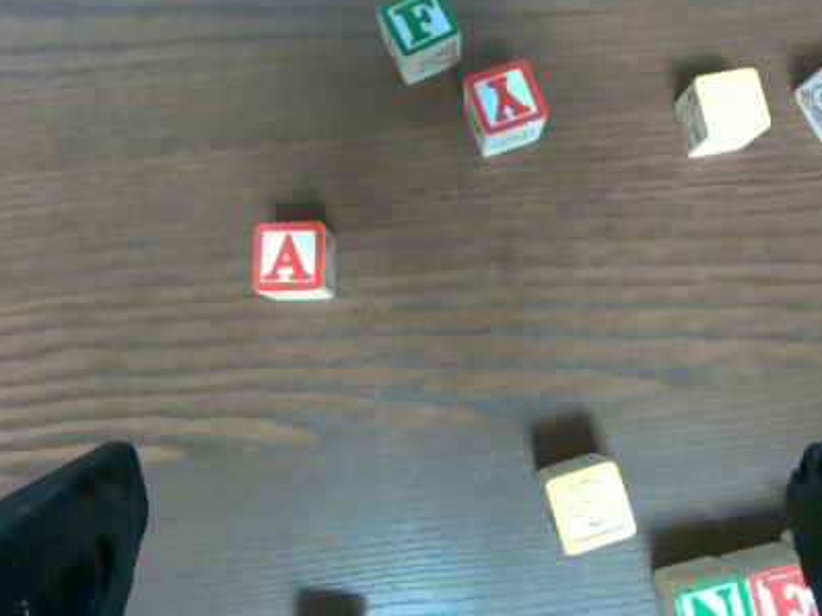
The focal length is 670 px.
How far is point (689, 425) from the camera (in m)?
0.307
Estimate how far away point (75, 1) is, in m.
0.345
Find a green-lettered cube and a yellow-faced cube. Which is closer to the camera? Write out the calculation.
Green-lettered cube: at (419, 21), depth ≈ 31.1 cm
Yellow-faced cube: at (584, 481), depth ≈ 27.2 cm
Comparison: 27.2 < 31.1
Answer: yellow-faced cube
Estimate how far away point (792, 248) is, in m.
0.323
